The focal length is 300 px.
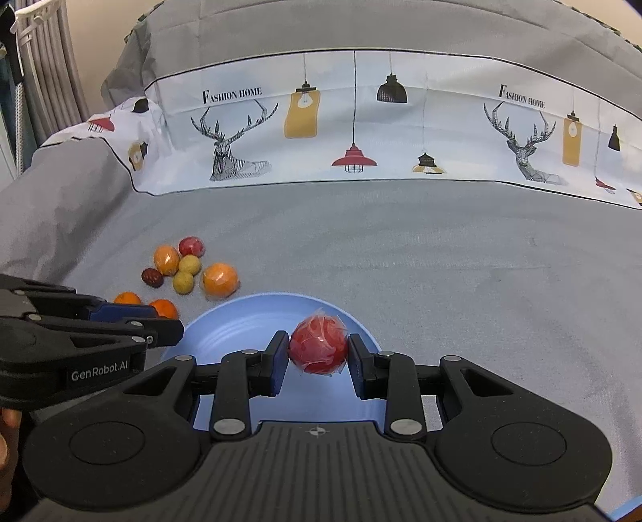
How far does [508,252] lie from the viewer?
0.335m

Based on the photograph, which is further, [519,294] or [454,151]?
[454,151]

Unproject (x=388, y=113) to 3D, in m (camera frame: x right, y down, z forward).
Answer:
(0.127, -0.292, 0.496)

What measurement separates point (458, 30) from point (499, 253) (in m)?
0.454

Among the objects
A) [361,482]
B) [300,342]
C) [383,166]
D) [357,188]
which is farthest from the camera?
[383,166]

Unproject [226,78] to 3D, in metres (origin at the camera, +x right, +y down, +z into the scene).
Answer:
(-0.192, -0.392, 0.502)

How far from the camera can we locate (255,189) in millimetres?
489

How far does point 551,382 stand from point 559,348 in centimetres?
4.5

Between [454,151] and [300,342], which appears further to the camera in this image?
[454,151]

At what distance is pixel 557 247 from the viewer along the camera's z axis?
33.4cm

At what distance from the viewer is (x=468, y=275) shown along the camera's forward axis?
0.316 metres

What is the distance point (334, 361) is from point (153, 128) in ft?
2.171

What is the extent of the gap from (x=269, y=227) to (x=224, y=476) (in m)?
0.380

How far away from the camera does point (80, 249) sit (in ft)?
1.228

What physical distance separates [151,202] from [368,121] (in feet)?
1.436

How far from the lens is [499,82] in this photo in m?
0.434

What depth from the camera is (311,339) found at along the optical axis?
13.0 cm

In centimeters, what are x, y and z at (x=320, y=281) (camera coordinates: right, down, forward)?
(0.1, 1.2, 33.0)

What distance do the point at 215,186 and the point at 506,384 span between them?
536 mm

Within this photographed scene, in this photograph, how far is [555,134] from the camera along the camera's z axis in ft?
1.515

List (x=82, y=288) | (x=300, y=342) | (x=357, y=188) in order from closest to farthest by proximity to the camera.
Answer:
1. (x=300, y=342)
2. (x=82, y=288)
3. (x=357, y=188)

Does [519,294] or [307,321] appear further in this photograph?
[519,294]

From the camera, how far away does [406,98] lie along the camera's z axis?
47.9 centimetres
